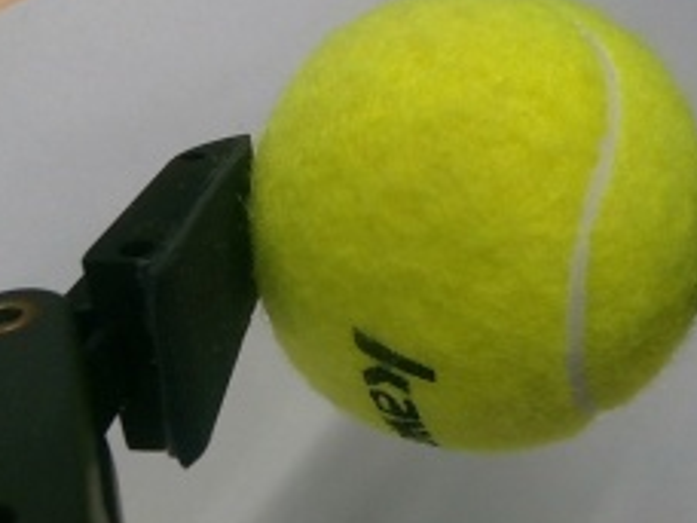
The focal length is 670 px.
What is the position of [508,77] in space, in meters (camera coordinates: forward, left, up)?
(0.078, -0.020, 0.022)

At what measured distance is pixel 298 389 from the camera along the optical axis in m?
0.183

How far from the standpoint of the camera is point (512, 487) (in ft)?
0.565

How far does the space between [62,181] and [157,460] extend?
93 mm

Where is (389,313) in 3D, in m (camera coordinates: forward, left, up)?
(0.087, -0.006, -0.007)

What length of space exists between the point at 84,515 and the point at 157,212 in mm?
44

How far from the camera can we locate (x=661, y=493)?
0.564 ft

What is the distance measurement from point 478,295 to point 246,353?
0.386ft

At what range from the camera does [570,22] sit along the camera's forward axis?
0.272ft

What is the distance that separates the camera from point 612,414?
0.599ft

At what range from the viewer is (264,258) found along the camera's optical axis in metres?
0.101

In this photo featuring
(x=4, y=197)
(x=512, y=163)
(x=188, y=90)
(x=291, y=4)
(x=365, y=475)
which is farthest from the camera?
(x=291, y=4)

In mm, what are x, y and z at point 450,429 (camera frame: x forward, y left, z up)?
(94, -15, -24)

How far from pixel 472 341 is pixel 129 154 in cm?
16.6

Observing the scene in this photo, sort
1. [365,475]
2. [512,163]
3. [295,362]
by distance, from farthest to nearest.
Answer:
[365,475]
[295,362]
[512,163]

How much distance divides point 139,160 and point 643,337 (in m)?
0.176

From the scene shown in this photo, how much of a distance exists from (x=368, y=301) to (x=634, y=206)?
36 millimetres

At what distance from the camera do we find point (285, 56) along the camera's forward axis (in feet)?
0.801

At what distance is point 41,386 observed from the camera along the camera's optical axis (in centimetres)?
6.8

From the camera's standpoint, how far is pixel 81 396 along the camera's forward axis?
6.7cm

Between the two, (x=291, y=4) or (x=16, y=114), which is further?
(x=291, y=4)

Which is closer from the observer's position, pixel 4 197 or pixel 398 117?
pixel 398 117
